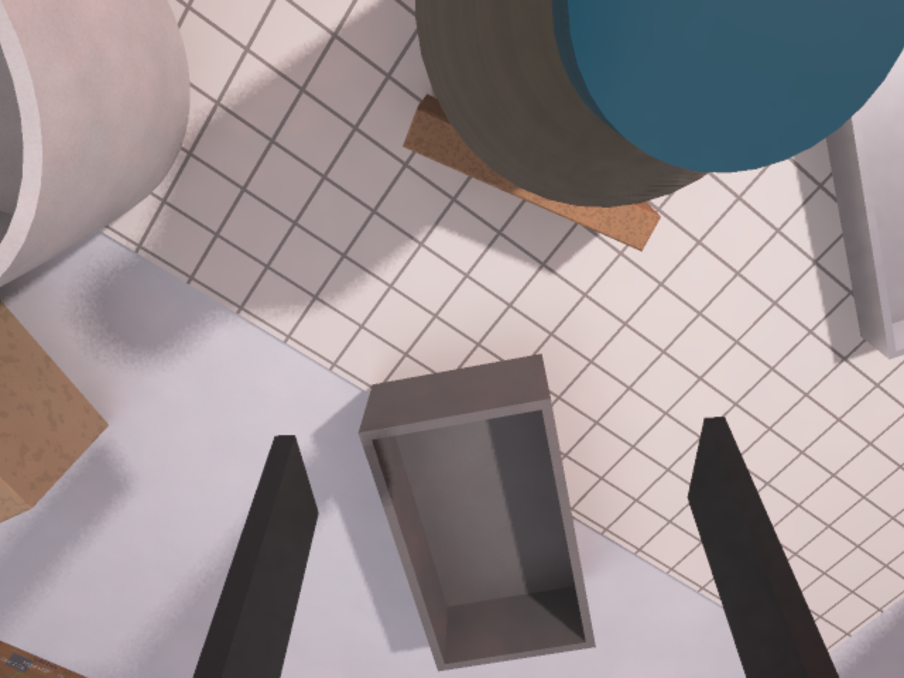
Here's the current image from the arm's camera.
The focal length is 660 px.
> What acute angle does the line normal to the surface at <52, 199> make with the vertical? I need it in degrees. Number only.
90
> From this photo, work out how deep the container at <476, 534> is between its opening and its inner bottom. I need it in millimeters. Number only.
34
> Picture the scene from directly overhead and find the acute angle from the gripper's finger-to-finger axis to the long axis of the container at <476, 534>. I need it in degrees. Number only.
81
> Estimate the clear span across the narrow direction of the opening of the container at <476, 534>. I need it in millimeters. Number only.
66
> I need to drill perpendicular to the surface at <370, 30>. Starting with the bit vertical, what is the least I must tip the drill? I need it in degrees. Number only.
0
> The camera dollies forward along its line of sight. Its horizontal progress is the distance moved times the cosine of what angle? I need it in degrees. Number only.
65
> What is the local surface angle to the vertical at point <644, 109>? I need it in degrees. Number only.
90
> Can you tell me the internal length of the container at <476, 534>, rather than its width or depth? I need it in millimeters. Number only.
127
